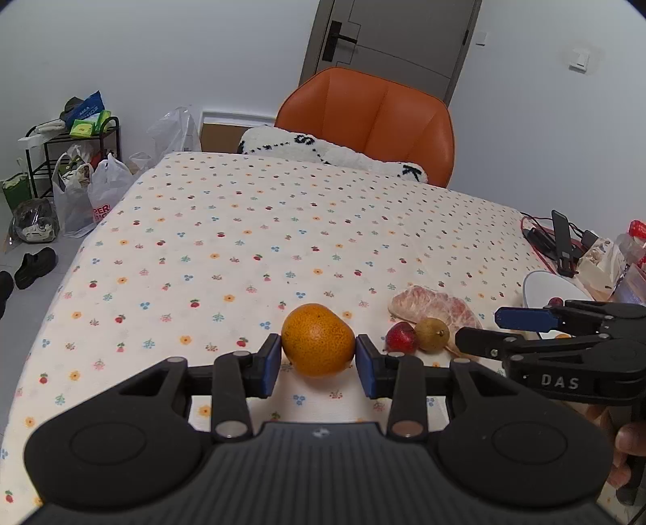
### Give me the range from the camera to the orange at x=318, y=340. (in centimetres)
14.0 centimetres

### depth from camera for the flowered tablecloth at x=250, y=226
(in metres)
0.286 metres

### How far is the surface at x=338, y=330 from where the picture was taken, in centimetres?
14.5 centimetres

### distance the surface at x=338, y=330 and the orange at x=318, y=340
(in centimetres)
1.1 centimetres

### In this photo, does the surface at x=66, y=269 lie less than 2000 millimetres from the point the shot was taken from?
yes

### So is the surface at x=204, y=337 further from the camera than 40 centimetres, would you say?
no

